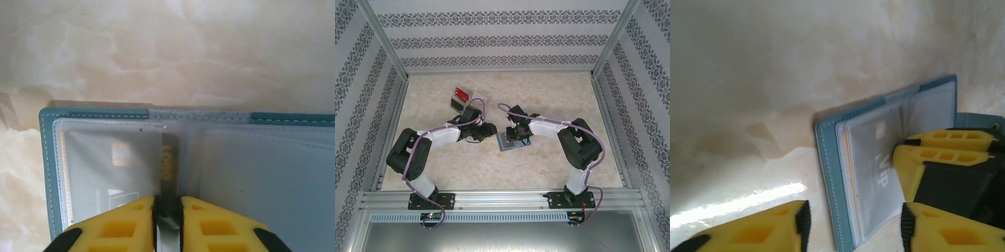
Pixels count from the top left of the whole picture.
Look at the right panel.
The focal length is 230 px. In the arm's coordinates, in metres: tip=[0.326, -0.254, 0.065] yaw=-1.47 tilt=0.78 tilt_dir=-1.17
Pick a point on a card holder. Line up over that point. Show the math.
Card holder: at (827, 172)
Going straight down, the gripper lands at: (794, 173)
Error right in the picture ~ 0.020 m
Error up in the picture ~ -0.005 m
Picture right, in the arm's axes = (cos(yaw), sin(yaw)) = (cos(-1.47), sin(-1.47)) = (0.101, -0.995)
Picture up, in the arm's axes = (-sin(yaw), cos(yaw)) = (0.995, 0.101)
Move = error right * picture right + error up * picture up = 0.020 * (0.101, -0.995) + (-0.005) * (0.995, 0.101) = (-0.003, -0.020) m
Target = tip + move = (0.326, -0.254) + (-0.003, -0.020) = (0.323, -0.274) m
Length of the move = sqrt((-0.003)**2 + (-0.020)**2) = 0.02022 m
Lined up before moving (within 0.02 m)? 0.02022 >= 0.02, so no
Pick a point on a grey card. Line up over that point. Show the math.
Grey card: at (877, 158)
Going straight down, the gripper lands at: (794, 173)
Error right in the picture ~ 0.061 m
Error up in the picture ~ -0.005 m, ignoring height (the point only appears above the landing spot because of the viewpoint)
Picture right, in the arm's axes = (cos(yaw), sin(yaw)) = (cos(-1.47), sin(-1.47)) = (0.101, -0.995)
Picture up, in the arm's axes = (-sin(yaw), cos(yaw)) = (0.995, 0.101)
Move = error right * picture right + error up * picture up = 0.061 * (0.101, -0.995) + (-0.005) * (0.995, 0.101) = (0.001, -0.061) m
Target = tip + move = (0.326, -0.254) + (0.001, -0.061) = (0.327, -0.315) m
Length of the move = sqrt(0.001**2 + (-0.061)**2) = 0.061 m
Lined up before moving (within 0.02 m)? 0.061 >= 0.02, so no
